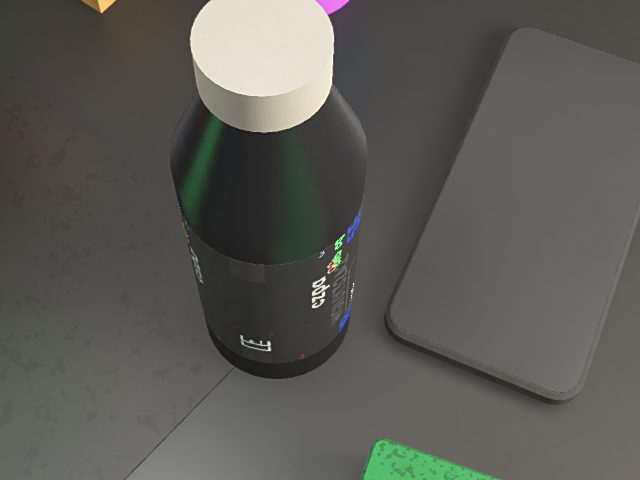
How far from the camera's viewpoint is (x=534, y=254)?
0.33 m

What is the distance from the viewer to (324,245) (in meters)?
0.24

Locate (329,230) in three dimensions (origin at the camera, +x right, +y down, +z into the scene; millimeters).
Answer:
(2, -2, 239)

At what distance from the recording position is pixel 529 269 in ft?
1.09

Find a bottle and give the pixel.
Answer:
(270, 185)

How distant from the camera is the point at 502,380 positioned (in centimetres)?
31.6

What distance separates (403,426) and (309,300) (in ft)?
0.23

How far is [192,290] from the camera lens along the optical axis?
0.33m

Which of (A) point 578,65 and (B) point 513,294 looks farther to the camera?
(A) point 578,65

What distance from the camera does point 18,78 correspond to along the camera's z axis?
37.4 cm

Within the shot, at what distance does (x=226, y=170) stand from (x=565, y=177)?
16.8 cm

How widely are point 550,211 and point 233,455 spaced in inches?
5.42

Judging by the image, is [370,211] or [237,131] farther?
[370,211]

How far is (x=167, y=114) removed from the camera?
0.37 m

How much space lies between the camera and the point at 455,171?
34.9 cm

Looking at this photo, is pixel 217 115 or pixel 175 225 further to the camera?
pixel 175 225

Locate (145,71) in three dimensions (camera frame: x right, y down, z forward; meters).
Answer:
(-0.068, -0.065, 0.378)

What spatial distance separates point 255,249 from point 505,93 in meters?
0.17
